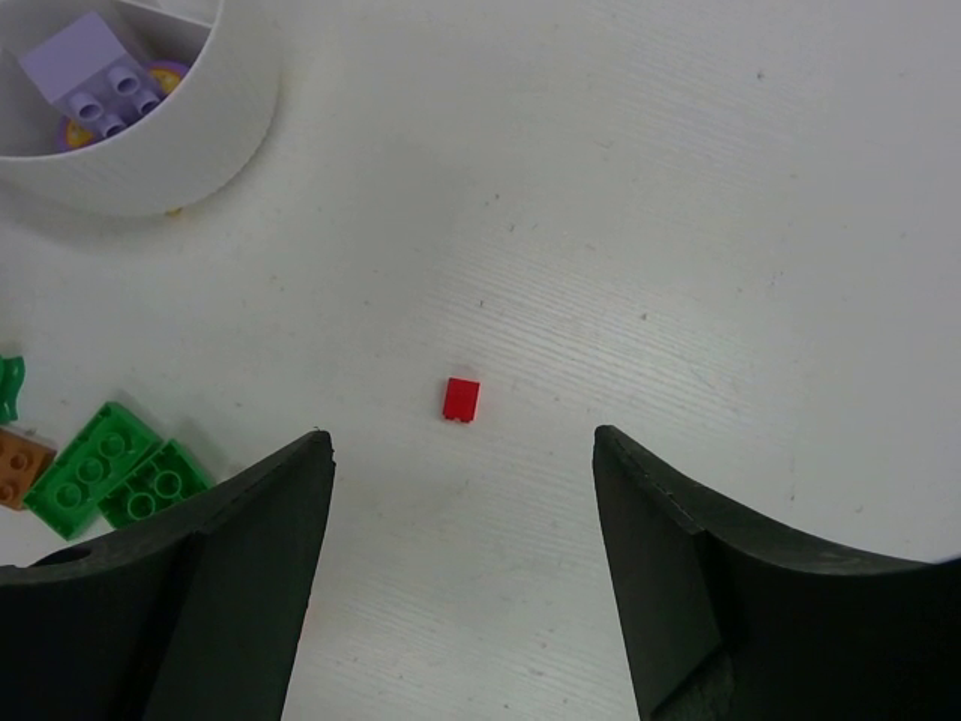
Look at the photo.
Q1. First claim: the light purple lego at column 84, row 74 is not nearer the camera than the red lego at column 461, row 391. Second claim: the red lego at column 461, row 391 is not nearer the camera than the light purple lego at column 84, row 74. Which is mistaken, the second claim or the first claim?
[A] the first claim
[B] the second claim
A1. A

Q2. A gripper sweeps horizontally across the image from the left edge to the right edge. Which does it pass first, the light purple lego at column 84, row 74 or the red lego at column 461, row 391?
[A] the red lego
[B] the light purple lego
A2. B

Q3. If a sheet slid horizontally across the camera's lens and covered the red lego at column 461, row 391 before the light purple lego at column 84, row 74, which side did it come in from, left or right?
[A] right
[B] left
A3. A

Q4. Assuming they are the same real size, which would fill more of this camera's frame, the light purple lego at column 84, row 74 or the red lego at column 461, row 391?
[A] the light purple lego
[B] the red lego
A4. A

